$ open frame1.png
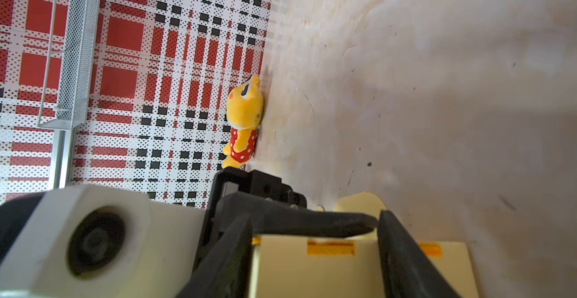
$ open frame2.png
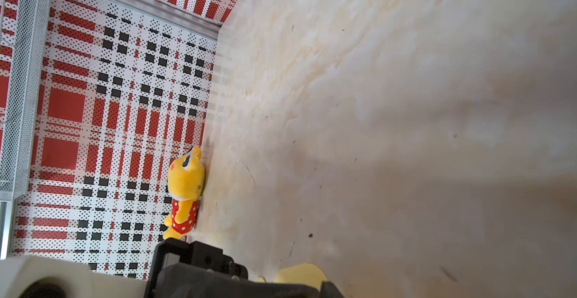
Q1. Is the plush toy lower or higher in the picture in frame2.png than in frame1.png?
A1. lower

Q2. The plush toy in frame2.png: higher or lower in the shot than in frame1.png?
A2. lower

